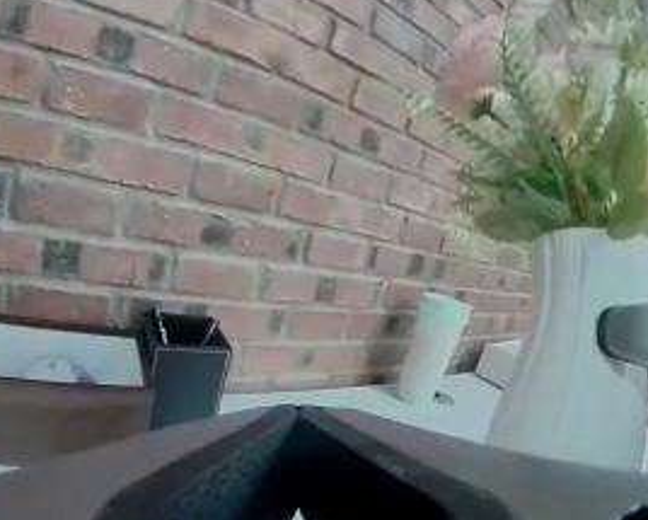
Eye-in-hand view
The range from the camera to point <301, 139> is 18 inches.
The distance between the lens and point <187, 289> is 17 inches.
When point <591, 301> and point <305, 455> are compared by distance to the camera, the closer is point <305, 455>.
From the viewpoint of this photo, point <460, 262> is 29 inches away.
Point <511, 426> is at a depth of 7 inches.
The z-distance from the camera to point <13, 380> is 9 inches.
